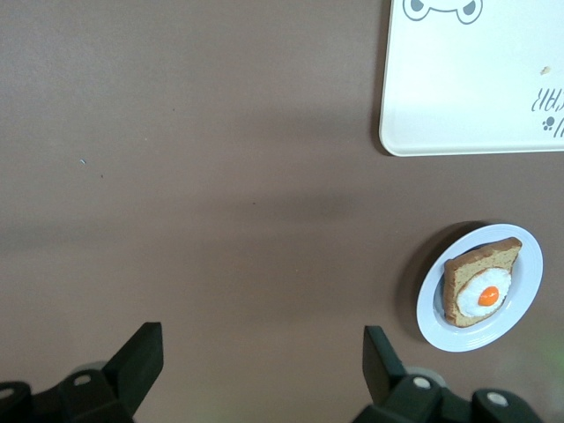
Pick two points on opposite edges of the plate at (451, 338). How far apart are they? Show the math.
True span ≈ 21.8 cm
Edges: (427, 340), (532, 235)
Span in pixels = √((532 − 427)² + (340 − 235)²) = 148 px
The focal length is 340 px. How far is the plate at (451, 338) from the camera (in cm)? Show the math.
Depth = focal length × true span / span in pixels = 340 × 21.8 / 148 = 50.1 cm
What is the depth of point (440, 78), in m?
0.420
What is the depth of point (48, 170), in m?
0.354
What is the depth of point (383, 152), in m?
0.437
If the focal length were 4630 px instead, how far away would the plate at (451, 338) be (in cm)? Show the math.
Depth = focal length × true span / span in pixels = 4630 × 21.8 / 148 = 682.0 cm
